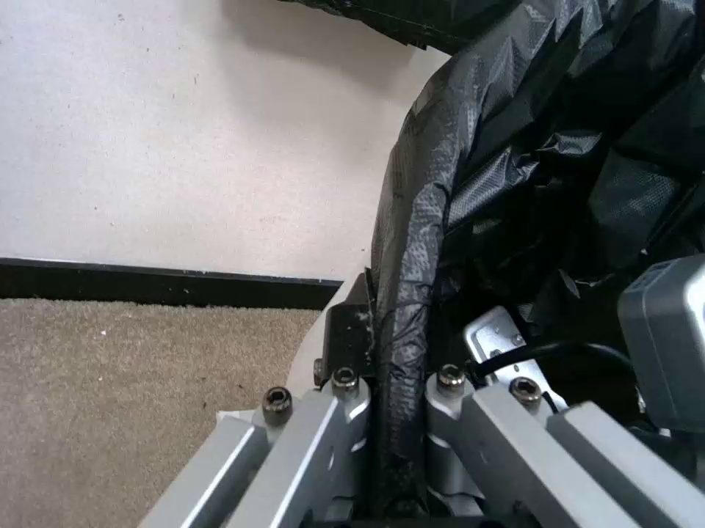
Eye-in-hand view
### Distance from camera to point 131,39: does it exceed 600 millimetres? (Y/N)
N.

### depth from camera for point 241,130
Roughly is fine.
Around 48 centimetres.

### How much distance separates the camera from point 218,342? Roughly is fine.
Around 58 centimetres.

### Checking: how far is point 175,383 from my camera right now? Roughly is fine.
Around 52 centimetres.

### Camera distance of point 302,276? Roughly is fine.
Around 65 centimetres.

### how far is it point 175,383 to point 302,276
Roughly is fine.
Around 24 centimetres.

